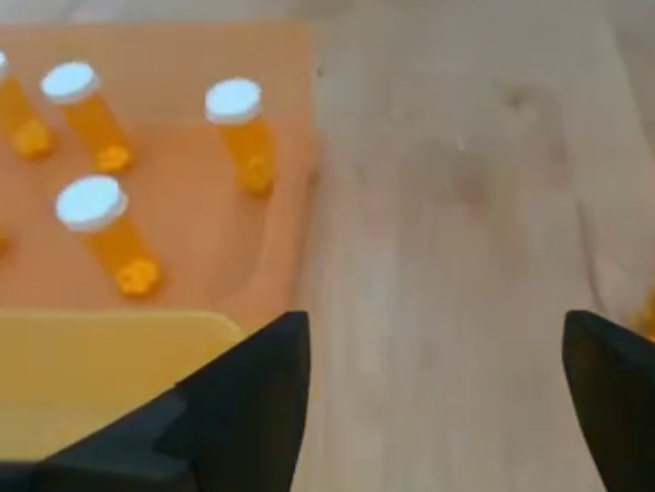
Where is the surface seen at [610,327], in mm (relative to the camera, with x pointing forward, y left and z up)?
(93, -46, -13)

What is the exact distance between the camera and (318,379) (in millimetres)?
261

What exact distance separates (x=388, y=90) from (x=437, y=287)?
15.2 centimetres

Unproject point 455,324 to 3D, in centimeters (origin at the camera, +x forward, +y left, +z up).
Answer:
(26.8, -5.9, -3.6)

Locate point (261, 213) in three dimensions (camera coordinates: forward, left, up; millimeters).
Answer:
(325, 35, 17)

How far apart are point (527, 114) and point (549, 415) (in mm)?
187

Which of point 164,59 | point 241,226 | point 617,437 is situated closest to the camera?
point 617,437

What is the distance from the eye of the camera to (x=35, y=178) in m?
0.364

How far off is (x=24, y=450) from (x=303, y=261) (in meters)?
0.143

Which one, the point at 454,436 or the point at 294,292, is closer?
the point at 454,436

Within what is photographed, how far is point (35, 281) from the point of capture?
315 millimetres

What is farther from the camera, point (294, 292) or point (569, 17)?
point (569, 17)

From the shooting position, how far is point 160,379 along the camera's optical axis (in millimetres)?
240

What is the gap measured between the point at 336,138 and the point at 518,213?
117 millimetres

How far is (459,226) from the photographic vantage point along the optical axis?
0.301 metres

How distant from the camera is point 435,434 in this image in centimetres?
23.8

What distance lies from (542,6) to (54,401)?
390 mm

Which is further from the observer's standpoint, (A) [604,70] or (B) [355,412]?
(A) [604,70]

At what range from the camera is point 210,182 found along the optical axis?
34.4 cm

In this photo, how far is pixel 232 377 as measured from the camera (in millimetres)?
80

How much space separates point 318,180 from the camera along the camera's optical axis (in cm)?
33.5

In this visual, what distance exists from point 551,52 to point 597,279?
0.182m

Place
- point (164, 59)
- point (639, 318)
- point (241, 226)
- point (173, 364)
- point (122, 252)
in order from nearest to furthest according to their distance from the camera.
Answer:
1. point (173, 364)
2. point (639, 318)
3. point (122, 252)
4. point (241, 226)
5. point (164, 59)
